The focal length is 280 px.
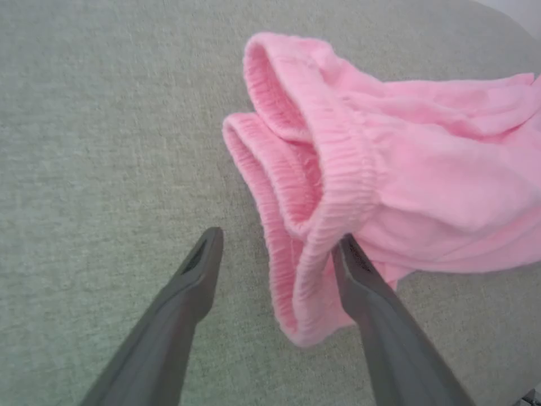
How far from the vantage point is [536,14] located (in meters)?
0.63

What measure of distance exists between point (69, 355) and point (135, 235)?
50mm

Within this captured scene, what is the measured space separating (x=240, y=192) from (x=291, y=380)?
0.09m

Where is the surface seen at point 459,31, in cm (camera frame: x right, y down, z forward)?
(22.1, -20.3, 30.9)

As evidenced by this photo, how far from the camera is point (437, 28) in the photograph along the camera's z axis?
0.29 metres

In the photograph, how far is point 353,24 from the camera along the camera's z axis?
242 millimetres

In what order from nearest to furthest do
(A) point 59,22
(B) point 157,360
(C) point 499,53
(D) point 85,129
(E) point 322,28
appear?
(B) point 157,360 → (D) point 85,129 → (A) point 59,22 → (E) point 322,28 → (C) point 499,53

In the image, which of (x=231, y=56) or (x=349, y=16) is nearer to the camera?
(x=231, y=56)

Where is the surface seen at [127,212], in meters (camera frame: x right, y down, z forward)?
(-0.062, 0.004, 0.123)

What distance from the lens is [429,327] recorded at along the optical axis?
5.38 inches

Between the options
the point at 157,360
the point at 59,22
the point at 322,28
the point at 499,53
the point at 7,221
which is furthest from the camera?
the point at 499,53

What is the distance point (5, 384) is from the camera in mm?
93

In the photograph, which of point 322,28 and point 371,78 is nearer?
point 371,78

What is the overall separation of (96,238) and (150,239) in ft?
0.07

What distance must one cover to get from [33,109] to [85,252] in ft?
0.24

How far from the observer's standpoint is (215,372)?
0.364 feet

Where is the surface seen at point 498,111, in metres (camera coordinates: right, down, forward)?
(0.181, -0.074, 0.206)

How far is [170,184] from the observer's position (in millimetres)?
133

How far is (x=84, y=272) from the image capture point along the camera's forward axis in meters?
0.11

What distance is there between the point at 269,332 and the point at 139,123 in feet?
0.39

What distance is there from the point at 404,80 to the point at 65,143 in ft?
0.77

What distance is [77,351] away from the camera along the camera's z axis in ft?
0.33

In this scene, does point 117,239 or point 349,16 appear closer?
point 117,239
